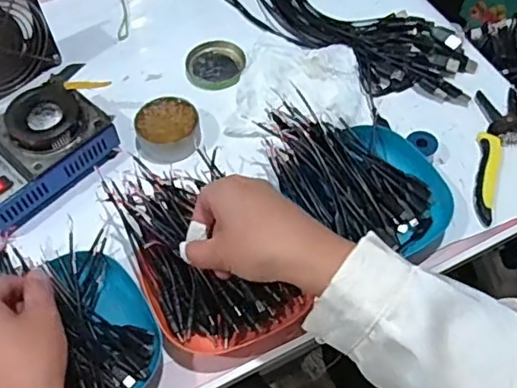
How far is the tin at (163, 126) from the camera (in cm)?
56.3
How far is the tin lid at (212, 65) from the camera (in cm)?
62.2
